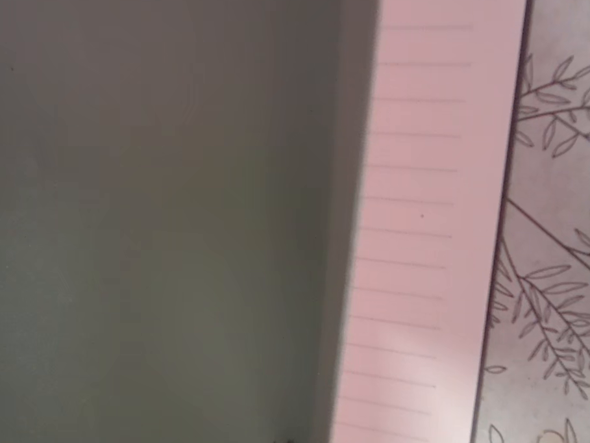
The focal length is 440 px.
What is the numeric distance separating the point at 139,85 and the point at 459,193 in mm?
80

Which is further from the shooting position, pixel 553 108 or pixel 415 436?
pixel 415 436

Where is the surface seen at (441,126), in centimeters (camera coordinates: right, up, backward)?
(3.6, 2.1, -10.7)

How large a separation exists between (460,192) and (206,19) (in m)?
0.070

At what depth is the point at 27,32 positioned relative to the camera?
109 mm

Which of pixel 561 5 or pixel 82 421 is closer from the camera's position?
pixel 561 5

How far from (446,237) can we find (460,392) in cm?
4.2

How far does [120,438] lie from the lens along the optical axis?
132 mm

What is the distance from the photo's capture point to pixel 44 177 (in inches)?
4.50

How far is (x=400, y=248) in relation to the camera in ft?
0.376

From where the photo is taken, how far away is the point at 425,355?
0.119 m

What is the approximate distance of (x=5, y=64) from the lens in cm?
11.3

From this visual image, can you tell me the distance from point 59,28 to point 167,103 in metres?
0.032

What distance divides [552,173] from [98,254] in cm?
11.5

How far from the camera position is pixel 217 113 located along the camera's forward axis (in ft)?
0.325

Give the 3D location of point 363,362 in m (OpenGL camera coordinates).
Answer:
(0.020, -0.038, -0.123)

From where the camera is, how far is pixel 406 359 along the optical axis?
12.1 centimetres

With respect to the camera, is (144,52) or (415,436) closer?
(144,52)

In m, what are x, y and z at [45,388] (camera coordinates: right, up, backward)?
(-0.078, -0.049, -0.136)

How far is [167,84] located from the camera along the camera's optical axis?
9.9cm
